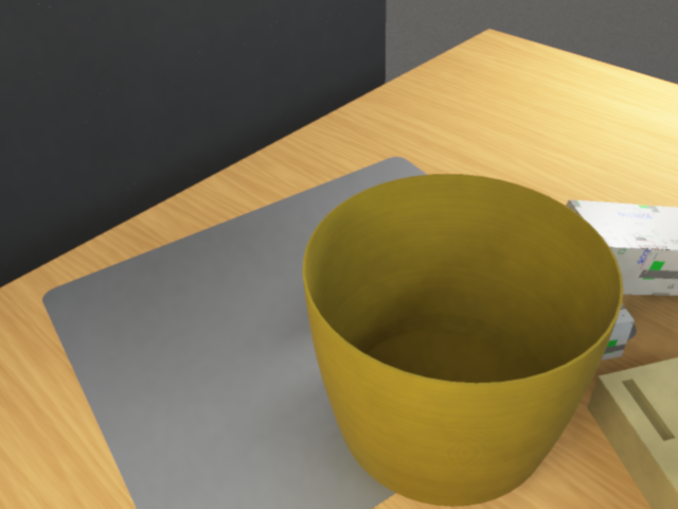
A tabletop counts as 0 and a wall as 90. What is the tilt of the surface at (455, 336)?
1°
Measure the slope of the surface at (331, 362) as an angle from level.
87°
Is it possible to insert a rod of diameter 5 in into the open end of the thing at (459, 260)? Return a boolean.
true
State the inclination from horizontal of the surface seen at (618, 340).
90°
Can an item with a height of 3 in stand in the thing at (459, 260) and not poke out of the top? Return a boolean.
true
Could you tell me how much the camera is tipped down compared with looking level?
40°
